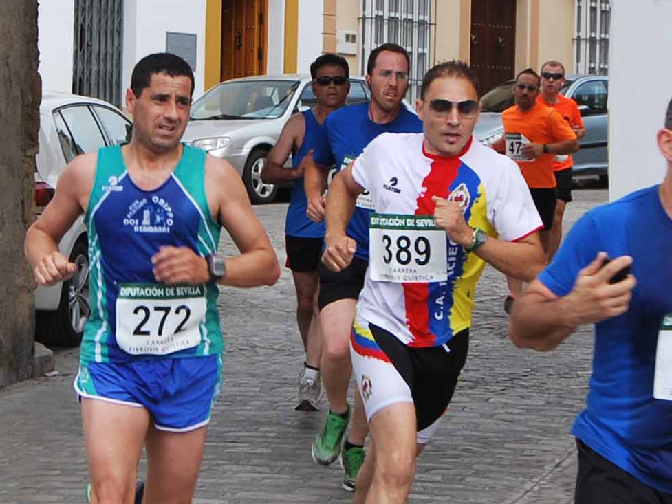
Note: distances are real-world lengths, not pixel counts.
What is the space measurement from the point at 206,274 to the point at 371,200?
1.25 metres

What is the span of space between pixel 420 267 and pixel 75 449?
359cm

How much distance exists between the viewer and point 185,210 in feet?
18.8

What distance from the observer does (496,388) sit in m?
11.7

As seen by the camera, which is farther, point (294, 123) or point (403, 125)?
point (294, 123)

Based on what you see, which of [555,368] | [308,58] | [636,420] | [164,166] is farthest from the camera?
[308,58]

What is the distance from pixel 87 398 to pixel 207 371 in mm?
329

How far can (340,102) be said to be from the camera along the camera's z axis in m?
9.83

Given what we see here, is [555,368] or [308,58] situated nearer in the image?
[555,368]

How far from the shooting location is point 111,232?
5.68 meters

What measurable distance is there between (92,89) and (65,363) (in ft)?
48.3

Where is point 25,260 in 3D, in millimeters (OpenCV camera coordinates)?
(-1674, 48, 12157)

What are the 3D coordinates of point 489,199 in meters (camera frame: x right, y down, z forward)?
(0.43, -0.15, 6.40)

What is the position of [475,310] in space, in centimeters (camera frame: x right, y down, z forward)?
(97, 41, 1583)

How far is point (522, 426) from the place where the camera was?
10.4m

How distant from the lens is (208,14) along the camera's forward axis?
28.6 m

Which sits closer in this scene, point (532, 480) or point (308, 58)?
point (532, 480)

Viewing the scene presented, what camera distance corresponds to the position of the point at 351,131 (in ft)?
29.1

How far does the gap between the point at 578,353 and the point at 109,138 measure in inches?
131

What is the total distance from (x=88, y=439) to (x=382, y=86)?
3.08m

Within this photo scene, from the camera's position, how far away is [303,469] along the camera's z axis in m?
9.05

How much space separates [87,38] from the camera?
2701cm

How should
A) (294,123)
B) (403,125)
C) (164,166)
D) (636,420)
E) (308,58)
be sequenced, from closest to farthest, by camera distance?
(636,420) → (164,166) → (403,125) → (294,123) → (308,58)
